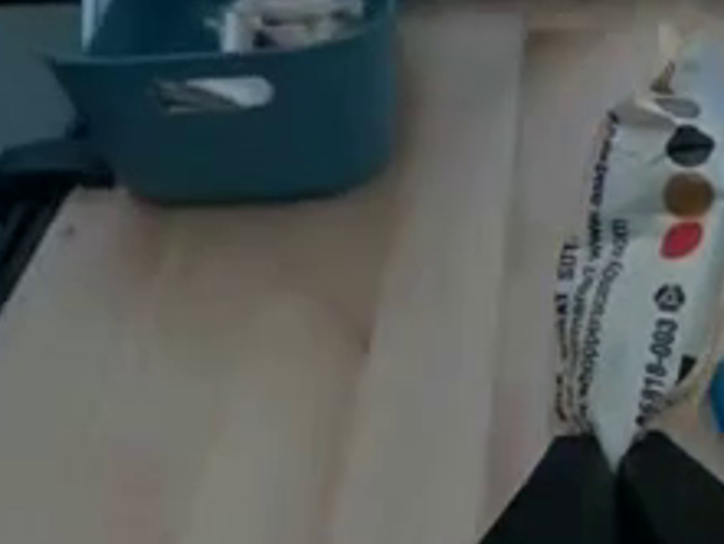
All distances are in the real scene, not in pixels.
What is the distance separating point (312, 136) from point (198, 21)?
0.17 meters

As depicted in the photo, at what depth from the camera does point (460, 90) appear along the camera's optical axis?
1.691ft

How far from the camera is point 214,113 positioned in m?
0.43

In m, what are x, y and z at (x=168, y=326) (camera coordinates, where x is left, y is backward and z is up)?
(0.072, -0.415, -0.021)

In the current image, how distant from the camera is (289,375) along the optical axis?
15.19 inches

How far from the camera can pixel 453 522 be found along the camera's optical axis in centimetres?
32.8

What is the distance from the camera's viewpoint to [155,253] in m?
0.45

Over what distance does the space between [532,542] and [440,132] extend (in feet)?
1.38

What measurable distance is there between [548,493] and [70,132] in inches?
18.50

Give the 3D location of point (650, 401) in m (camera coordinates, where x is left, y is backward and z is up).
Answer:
(-0.029, -0.104, -0.013)

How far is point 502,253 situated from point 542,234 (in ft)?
0.06

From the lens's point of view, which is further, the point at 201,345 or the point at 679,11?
the point at 679,11

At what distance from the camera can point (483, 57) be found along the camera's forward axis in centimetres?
53.7

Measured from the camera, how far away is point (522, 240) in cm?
42.5

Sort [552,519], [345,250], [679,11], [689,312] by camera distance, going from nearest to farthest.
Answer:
1. [552,519]
2. [689,312]
3. [345,250]
4. [679,11]

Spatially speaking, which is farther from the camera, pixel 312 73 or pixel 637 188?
pixel 312 73

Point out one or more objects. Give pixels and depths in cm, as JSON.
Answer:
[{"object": "pale beige bar", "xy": [656, 237], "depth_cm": 11.2}]

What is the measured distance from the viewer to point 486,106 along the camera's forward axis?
502 millimetres
